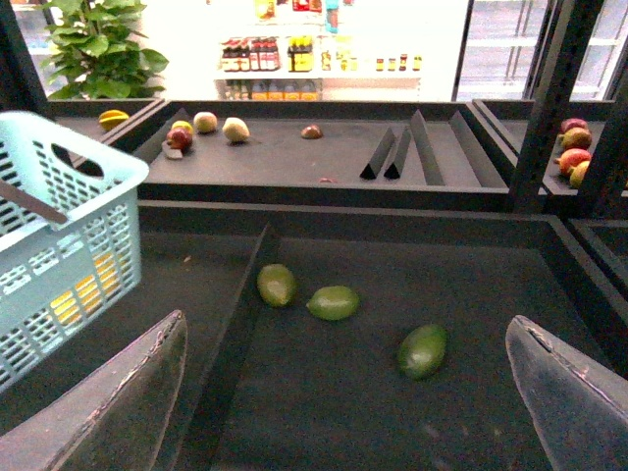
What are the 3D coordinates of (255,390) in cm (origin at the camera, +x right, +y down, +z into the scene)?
(-8.3, 21.3, 55.3)

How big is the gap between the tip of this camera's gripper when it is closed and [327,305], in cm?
55.3

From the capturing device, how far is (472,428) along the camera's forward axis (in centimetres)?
49.9

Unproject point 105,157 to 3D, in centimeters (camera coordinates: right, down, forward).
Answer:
(-25.0, -9.9, 46.4)

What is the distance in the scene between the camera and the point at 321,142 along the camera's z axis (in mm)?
1355

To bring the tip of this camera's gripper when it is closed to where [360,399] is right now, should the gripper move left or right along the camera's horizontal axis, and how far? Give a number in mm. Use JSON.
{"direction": "right", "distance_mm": 56}

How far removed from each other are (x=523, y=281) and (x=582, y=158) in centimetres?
52.0

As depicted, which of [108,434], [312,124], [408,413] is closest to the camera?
[108,434]

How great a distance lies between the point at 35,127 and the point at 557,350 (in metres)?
0.628

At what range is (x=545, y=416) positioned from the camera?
8.6 centimetres

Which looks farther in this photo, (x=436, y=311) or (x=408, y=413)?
(x=436, y=311)

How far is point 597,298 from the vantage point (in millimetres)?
631

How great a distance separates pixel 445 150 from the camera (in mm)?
1261

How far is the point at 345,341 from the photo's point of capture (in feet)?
2.029

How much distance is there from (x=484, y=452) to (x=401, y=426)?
10.1 cm

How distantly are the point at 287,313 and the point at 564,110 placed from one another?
61.1 centimetres

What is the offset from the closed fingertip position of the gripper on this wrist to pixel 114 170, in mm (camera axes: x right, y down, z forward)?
(-245, -105, 361)

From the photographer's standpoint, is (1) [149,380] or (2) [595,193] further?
(2) [595,193]

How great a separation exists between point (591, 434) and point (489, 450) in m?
0.488

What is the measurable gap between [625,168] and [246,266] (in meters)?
0.760

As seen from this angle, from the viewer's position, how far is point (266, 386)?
1.833ft

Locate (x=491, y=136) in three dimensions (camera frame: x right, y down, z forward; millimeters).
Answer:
(521, -304, 1144)

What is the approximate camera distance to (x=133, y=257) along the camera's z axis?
489 mm

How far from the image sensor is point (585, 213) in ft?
2.668

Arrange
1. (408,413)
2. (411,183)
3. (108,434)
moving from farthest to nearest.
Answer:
(411,183), (408,413), (108,434)

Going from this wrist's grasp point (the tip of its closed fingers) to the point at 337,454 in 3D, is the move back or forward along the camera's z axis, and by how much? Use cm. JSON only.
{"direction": "forward", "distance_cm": 37.9}

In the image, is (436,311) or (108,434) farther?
(436,311)
